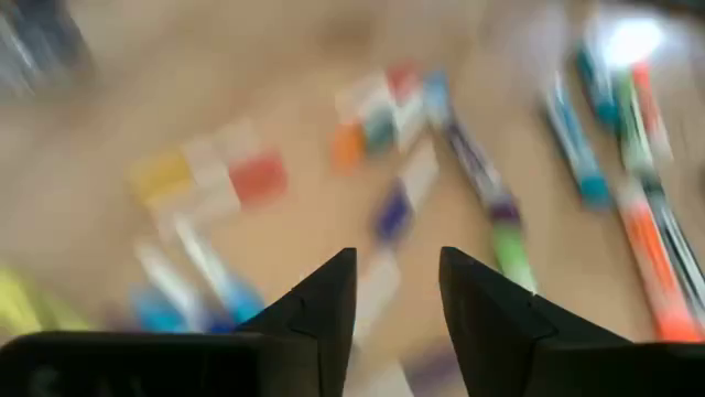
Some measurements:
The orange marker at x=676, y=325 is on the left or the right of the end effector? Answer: right
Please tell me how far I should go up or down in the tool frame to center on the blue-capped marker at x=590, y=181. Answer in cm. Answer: down by 2.2
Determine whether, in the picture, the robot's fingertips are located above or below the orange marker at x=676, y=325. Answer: Above
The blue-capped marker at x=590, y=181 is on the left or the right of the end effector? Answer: right
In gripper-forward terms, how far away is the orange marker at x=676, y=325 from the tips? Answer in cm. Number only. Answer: 8.4
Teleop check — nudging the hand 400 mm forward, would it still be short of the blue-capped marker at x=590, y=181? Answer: No
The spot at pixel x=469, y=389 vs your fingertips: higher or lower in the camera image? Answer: Lower
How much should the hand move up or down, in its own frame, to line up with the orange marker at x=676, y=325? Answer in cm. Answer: down by 9.2
